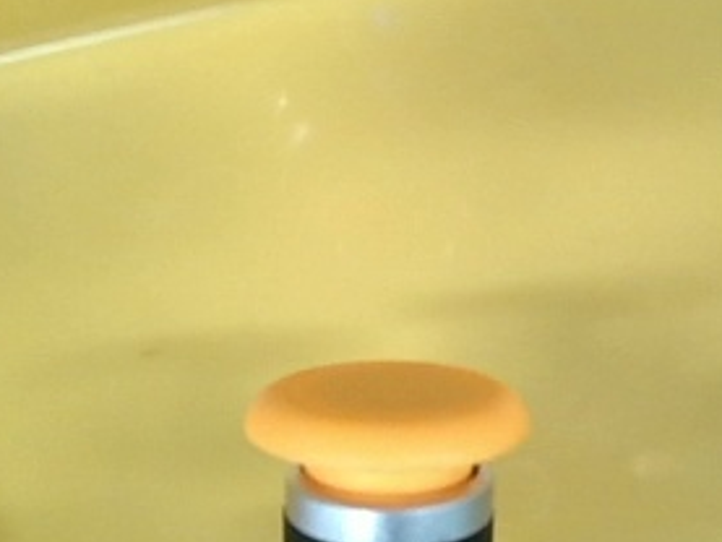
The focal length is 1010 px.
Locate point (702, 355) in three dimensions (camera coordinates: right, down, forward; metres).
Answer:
(0.070, 0.017, 0.200)

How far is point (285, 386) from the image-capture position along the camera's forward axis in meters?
0.14

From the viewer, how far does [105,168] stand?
0.19 meters

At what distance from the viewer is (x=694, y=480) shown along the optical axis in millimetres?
208

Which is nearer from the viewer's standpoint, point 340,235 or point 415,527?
point 415,527

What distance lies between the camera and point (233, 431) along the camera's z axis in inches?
8.21

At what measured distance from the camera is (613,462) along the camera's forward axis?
208 millimetres

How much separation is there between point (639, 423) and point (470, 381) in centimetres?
7.4

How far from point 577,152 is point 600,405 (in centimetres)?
5.3

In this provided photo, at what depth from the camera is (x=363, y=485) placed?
13.0 centimetres

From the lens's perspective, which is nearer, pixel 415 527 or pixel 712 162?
pixel 415 527

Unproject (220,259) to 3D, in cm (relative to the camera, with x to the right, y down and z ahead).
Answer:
(-2.6, -0.2, 19.9)

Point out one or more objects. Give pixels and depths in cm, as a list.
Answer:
- yellow tray (155, 173): 19.4 cm
- yellow button (389, 512): 12.7 cm

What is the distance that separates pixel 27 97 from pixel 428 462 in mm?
109

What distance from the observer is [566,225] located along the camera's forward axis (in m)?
0.19

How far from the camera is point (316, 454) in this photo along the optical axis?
128 mm

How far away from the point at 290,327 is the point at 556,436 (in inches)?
2.33
